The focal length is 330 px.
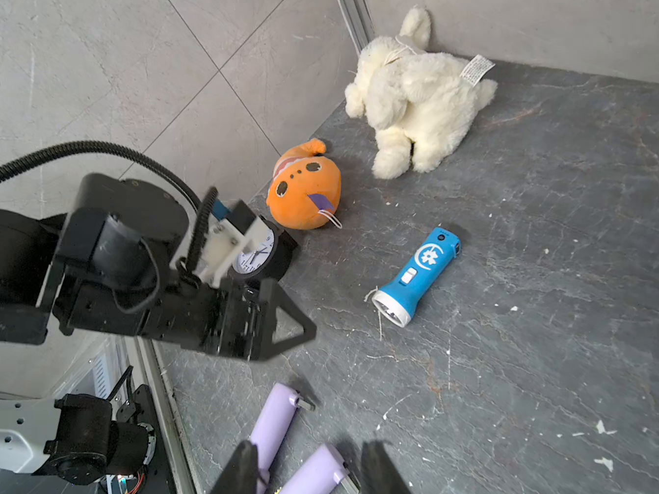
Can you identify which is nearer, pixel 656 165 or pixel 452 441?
pixel 452 441

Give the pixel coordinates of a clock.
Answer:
(256,257)

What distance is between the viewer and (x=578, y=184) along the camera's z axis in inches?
14.90

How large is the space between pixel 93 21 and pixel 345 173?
424 mm

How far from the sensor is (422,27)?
1.871 feet

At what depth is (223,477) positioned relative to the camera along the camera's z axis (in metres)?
0.075

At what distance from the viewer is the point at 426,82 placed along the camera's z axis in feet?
1.376

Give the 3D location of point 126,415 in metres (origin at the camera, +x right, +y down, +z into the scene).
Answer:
(-0.330, 0.255, 0.505)

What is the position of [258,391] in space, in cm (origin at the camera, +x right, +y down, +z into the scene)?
(-9.7, 18.3, 43.2)

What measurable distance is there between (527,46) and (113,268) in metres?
0.571

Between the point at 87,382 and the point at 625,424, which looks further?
the point at 87,382

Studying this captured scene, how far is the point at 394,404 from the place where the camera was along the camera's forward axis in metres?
0.348

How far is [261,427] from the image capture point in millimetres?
368

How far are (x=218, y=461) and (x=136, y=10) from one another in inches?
24.26

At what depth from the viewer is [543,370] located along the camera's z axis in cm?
30.5

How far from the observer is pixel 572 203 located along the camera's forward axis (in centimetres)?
37.1

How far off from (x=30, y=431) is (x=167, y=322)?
0.838 feet

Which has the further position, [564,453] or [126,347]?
[126,347]
